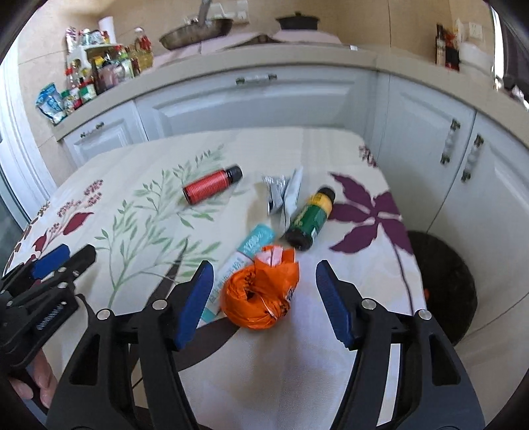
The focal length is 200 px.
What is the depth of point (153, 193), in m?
0.251
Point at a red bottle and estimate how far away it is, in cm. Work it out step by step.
Pixel: (211, 184)
Edge pixels: (208, 174), (217, 193)
Size in pixels = √((217 - 208)² + (193 - 174)²) = 21 px
Physical size ≈ 2.4 cm
Distance = focal length · physical size / size in pixels = 200 · 2.4 / 21 = 22.9 cm
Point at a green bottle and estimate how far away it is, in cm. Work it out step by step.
Pixel: (309, 218)
Edge pixels: (300, 211), (323, 224)
Size in pixels = √((323 - 300)² + (224 - 211)²) = 26 px
Physical size ≈ 2.2 cm
Distance = focal length · physical size / size in pixels = 200 · 2.2 / 26 = 16.9 cm
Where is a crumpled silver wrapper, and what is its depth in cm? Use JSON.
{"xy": [276, 192], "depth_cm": 19.0}
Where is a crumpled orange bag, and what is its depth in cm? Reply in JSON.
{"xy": [259, 293], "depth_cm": 11.2}
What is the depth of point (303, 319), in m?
0.123
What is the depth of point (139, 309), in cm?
13.3
